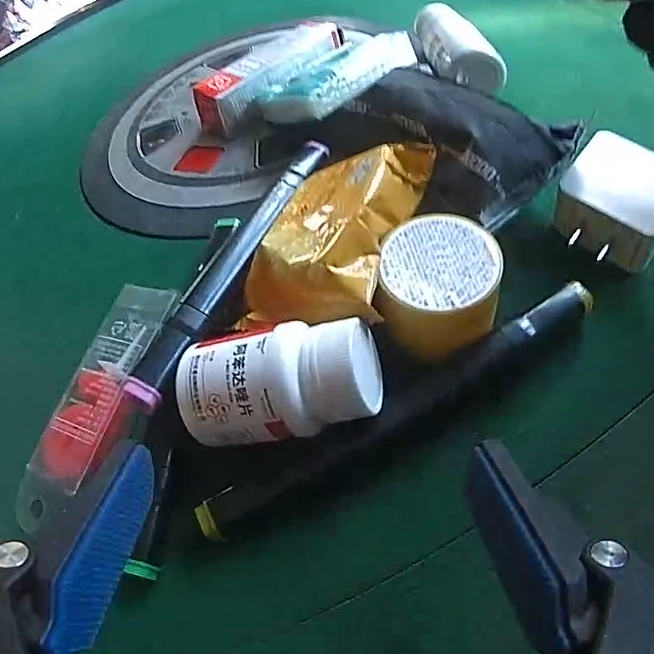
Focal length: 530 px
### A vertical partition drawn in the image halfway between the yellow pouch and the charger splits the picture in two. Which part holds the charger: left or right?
Right

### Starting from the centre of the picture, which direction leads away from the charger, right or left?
Left

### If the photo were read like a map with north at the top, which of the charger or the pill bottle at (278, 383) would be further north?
The charger

